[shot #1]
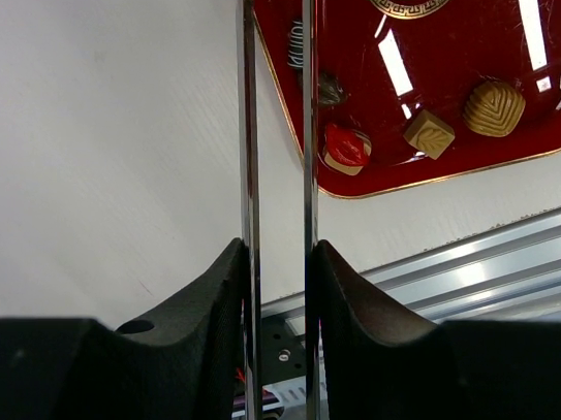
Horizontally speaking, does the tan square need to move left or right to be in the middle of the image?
Left
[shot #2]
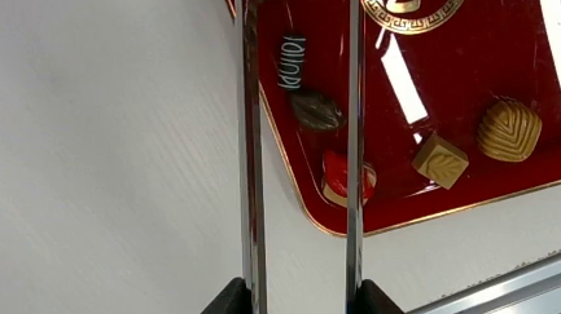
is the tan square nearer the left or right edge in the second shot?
Right
